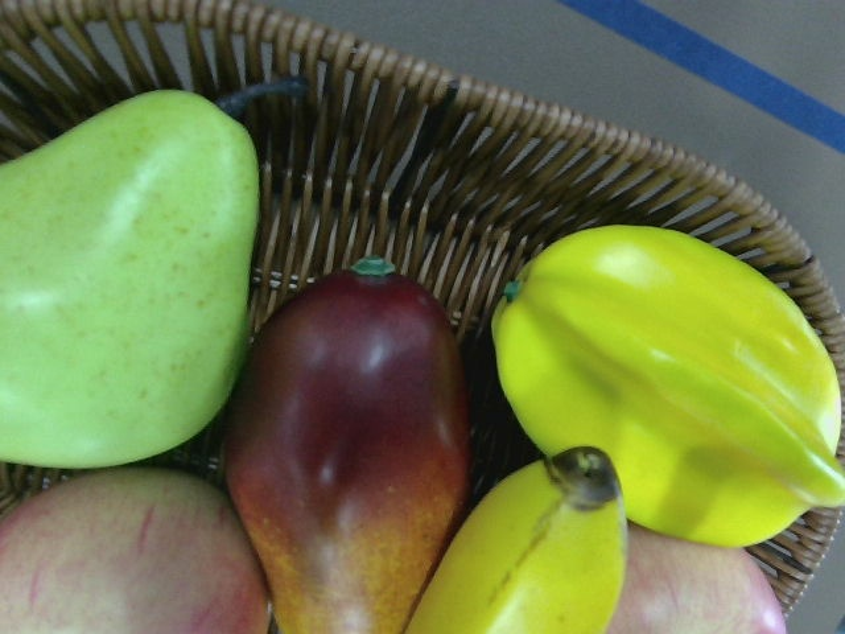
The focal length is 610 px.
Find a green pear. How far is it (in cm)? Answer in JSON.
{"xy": [119, 278], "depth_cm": 12.0}
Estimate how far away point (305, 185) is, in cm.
17.2
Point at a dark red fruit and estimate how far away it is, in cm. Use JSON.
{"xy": [350, 423], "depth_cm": 14.0}
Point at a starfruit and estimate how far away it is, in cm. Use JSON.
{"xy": [660, 383], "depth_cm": 13.9}
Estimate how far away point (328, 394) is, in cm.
14.0
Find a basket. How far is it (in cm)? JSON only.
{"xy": [396, 172], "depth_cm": 17.0}
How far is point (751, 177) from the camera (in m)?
0.201
